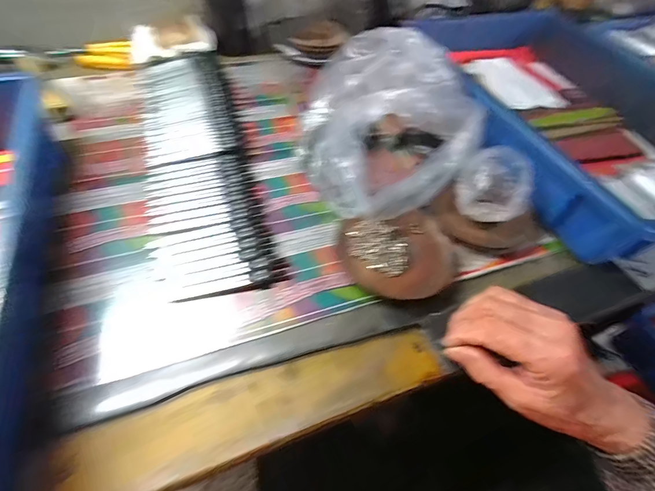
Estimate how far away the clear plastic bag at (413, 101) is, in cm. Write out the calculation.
Edges: (387, 27), (387, 218)
True size ≈ 21.9 cm
Size in pixels = 218 − 27 = 191 px
Focal length ≈ 340 px
Depth = focal length × true size ÷ size in pixels = 340 × 21.9 ÷ 191 = 39.0 cm
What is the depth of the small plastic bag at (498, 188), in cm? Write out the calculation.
Edges: (454, 184), (534, 183)
True size ≈ 8.6 cm
Size in pixels = √((534 − 454)² + (184 − 183)²) = 80 px
Depth = focal length × true size ÷ size in pixels = 340 × 8.6 ÷ 80 = 36.5 cm
